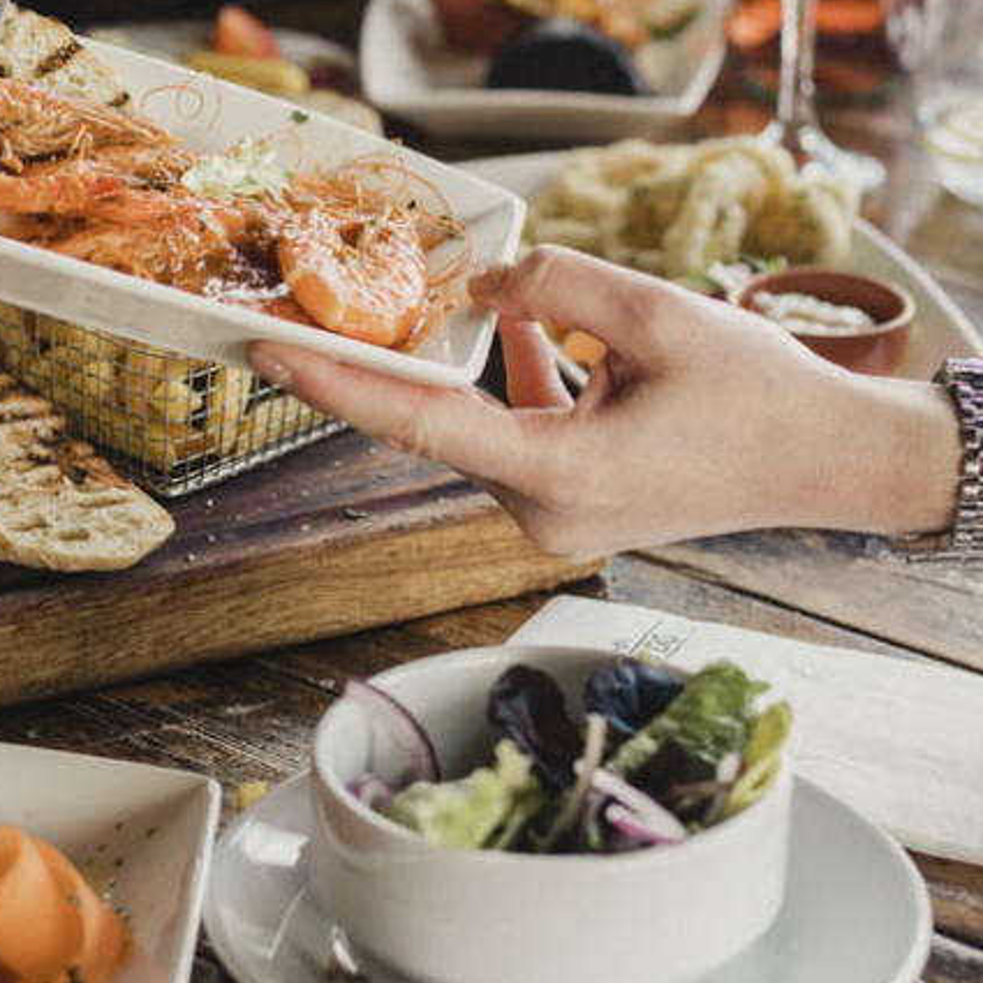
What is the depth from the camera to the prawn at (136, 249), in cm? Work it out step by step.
Opposite edges: (71, 221), (236, 264)
Real size parallel to the image plane ≈ 5.4 cm
Apparent size = √((236 − 71)² + (264 − 221)²) = 171 px
Focal length ≈ 3720 px
Depth = focal length × real size / apparent size = 3720 × 5.4 / 171 = 117.5 cm
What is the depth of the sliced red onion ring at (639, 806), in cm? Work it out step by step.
Opposite edges: (590, 778), (684, 840)
Real size parallel to the image plane ≈ 3.0 cm
Apparent size = √((684 − 590)² + (840 − 778)²) = 113 px
Depth = focal length × real size / apparent size = 3720 × 3.0 / 113 = 98.8 cm
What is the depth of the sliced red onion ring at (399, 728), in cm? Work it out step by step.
Opposite edges: (364, 678), (426, 781)
Real size parallel to the image plane ≈ 3.3 cm
Apparent size = √((426 − 364)² + (781 − 678)²) = 120 px
Depth = focal length × real size / apparent size = 3720 × 3.3 / 120 = 102.3 cm
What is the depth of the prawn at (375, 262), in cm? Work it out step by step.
Opposite edges: (273, 230), (445, 281)
Real size parallel to the image plane ≈ 5.6 cm
Apparent size = √((445 − 273)² + (281 − 230)²) = 179 px
Depth = focal length × real size / apparent size = 3720 × 5.6 / 179 = 116.4 cm
